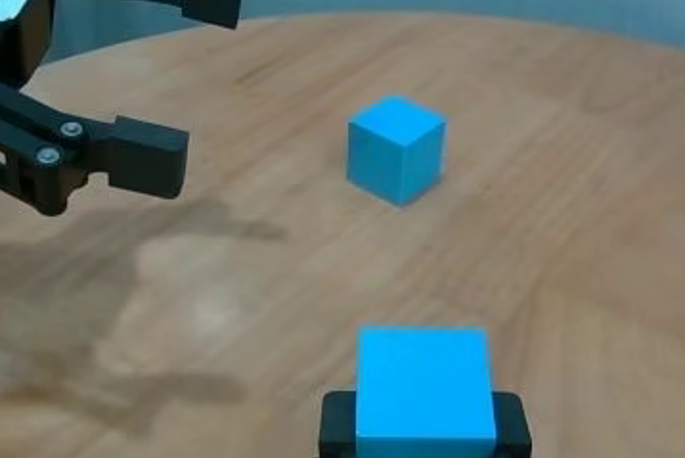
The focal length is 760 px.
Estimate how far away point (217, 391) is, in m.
0.240
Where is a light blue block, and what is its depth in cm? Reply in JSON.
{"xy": [423, 405], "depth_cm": 15.1}
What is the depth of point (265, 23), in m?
0.457
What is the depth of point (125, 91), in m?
0.384
